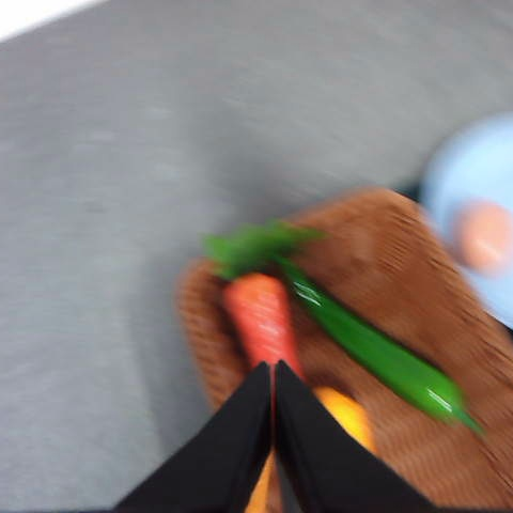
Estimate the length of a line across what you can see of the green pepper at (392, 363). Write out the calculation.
Real size ≈ 16.6 cm
Endpoints: (291, 289), (481, 428)
Size in the image = √((481 − 291)² + (428 − 289)²) = 235 px
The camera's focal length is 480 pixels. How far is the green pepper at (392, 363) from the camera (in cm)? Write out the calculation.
Depth = focal length × real size / size in the image = 480 × 16.6 / 235 = 33.9 cm
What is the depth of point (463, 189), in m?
0.43
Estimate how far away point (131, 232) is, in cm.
47.4
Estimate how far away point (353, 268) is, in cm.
41.5
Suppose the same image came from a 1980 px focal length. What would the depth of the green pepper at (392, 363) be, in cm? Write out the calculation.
Depth = focal length × real size / size in the image = 1980 × 16.6 / 235 = 139.9 cm
